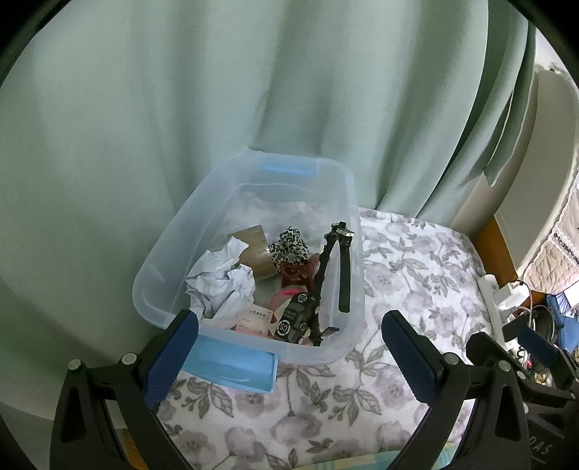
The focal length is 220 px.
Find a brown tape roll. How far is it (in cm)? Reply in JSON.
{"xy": [257, 250], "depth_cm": 31.7}
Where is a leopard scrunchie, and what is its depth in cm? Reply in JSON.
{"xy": [291, 248], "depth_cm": 37.0}
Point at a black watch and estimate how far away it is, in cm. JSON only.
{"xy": [344, 268], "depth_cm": 18.4}
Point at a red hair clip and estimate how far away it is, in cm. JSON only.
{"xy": [299, 273], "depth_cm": 35.8}
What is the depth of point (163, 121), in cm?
29.9
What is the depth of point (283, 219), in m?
0.482
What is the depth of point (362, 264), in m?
0.210
